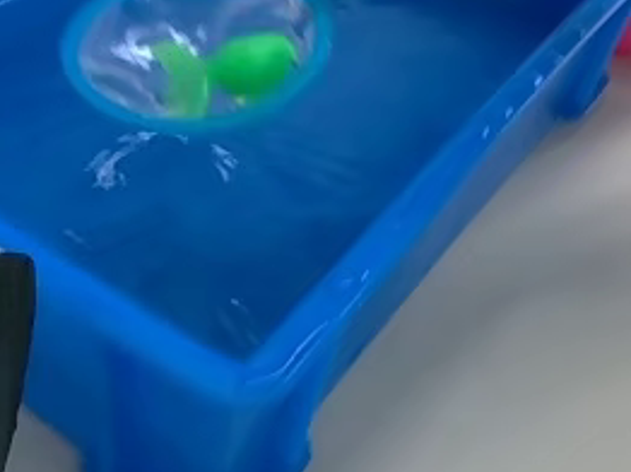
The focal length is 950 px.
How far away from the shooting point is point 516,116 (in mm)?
226

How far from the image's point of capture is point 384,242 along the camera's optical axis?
0.191m

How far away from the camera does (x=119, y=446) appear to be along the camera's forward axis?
19.3 centimetres

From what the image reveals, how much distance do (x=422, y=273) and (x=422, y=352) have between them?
2.4 centimetres

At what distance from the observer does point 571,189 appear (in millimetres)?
318

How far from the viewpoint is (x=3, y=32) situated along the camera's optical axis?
0.952 ft

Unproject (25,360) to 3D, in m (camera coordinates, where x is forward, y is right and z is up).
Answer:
(0.099, -0.031, -0.013)

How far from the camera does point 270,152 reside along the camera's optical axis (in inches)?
11.04

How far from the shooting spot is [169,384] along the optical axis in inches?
6.49

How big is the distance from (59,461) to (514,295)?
137mm

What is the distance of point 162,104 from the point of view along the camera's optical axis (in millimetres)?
284

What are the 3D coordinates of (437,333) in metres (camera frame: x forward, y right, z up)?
(0.261, 0.034, -0.027)

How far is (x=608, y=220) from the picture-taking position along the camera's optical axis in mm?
312

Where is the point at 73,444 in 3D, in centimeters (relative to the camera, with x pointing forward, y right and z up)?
(21.5, -5.5, -4.8)
